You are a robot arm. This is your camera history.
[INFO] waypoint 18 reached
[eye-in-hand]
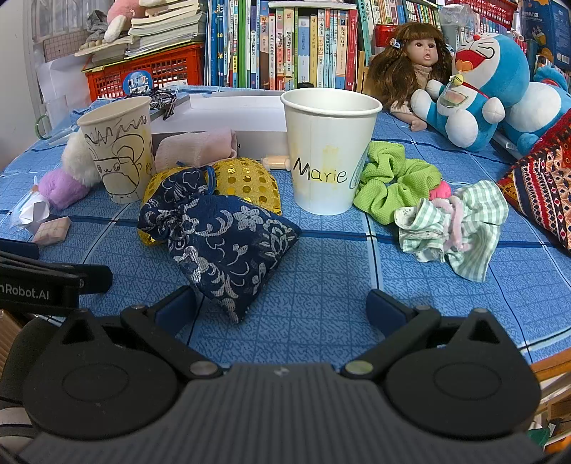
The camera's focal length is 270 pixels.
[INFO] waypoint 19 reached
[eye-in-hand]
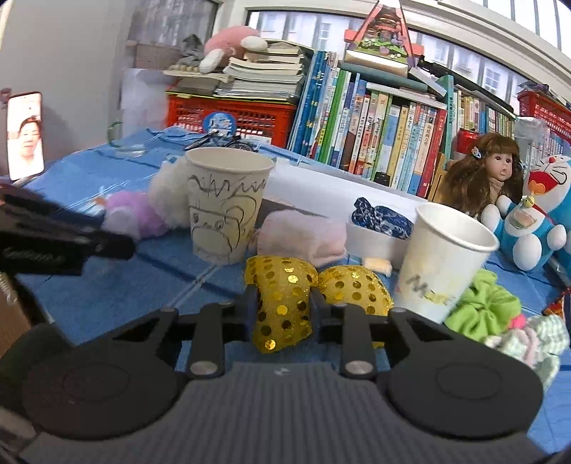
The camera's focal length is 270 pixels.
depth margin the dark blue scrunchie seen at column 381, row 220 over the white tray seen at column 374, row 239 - 43 millimetres
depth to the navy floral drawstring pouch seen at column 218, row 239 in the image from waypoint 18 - 150 millimetres
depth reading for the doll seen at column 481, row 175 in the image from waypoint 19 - 434 millimetres
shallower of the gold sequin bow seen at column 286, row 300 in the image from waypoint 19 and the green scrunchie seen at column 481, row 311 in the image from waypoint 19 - The gold sequin bow
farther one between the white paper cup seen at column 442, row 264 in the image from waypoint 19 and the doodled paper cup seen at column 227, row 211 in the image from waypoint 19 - The doodled paper cup
